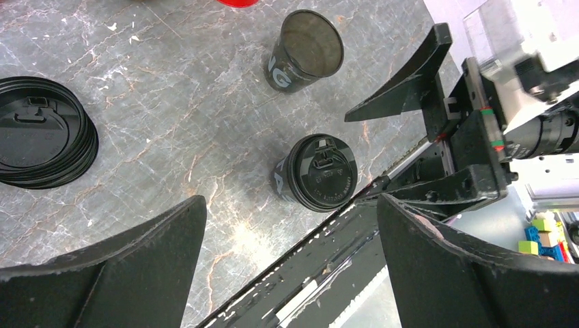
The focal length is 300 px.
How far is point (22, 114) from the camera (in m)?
0.26
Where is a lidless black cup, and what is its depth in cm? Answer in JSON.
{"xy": [306, 58], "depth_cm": 43.2}
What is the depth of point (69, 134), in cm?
27.3
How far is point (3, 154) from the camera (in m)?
0.25
